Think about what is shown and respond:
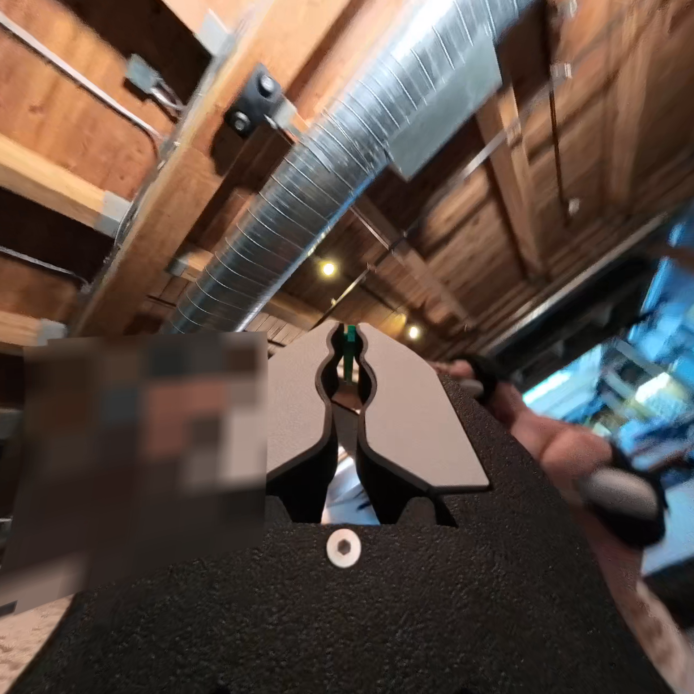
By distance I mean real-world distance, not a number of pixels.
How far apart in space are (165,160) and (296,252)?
0.876 meters

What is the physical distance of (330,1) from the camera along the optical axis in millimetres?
1352

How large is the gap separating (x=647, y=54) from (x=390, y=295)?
9.766ft

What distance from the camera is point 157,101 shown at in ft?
5.806

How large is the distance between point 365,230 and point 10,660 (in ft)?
10.384

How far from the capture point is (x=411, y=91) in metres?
1.477

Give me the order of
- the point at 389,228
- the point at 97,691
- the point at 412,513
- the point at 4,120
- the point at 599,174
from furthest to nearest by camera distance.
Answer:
the point at 599,174 > the point at 389,228 > the point at 4,120 > the point at 412,513 > the point at 97,691

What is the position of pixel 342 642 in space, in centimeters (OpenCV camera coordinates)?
(-0.1, 4.0, 4.0)

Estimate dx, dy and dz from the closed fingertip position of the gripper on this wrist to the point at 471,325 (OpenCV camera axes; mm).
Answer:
(1920, -328, 4347)

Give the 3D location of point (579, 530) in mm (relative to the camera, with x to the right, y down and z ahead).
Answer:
(45, 36, 56)

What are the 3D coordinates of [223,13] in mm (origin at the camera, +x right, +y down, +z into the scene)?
(-692, -1867, 1628)

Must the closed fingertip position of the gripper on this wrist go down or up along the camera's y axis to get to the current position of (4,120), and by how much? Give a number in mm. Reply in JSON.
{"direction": "up", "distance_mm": 1219}

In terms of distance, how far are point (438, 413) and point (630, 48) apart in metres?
4.262

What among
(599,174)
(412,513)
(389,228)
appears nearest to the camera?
(412,513)

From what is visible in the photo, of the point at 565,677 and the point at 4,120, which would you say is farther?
the point at 4,120

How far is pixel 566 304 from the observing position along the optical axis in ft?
15.510

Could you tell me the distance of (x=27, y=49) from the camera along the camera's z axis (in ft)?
4.719

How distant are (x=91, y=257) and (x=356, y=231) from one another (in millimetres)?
2221

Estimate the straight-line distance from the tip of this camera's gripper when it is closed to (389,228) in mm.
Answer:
2738

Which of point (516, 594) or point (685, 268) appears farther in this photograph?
point (685, 268)

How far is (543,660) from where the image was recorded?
0.038m

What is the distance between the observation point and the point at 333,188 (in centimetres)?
167.7

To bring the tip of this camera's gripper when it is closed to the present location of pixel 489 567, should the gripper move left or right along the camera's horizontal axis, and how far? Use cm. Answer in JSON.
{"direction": "right", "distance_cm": 2.3}

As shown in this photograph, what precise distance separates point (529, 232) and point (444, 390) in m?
4.263

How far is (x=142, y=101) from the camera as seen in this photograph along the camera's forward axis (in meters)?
1.742

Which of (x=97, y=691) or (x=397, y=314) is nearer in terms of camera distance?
(x=97, y=691)

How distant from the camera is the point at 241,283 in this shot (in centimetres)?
188.6
